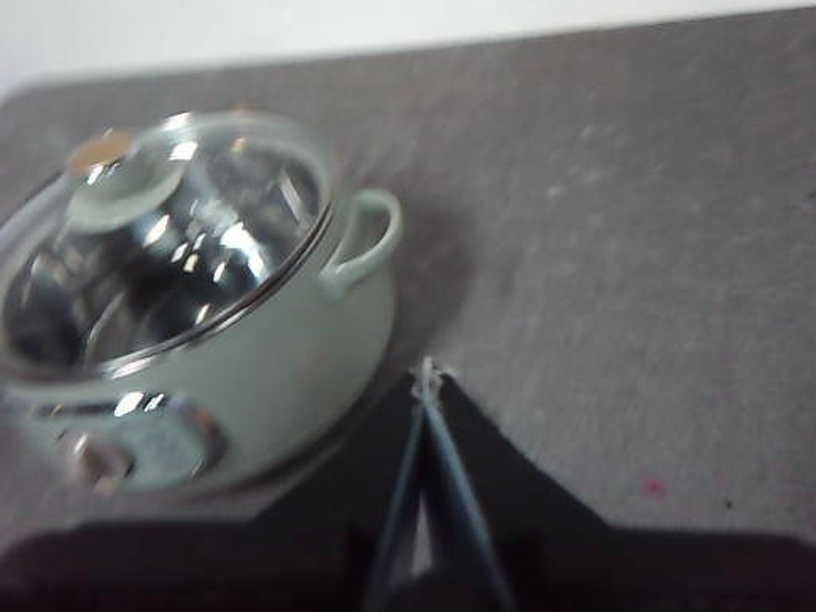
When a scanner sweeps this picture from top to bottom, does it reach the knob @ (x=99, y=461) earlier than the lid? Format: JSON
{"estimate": "no"}

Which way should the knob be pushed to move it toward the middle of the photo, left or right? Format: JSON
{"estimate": "right"}

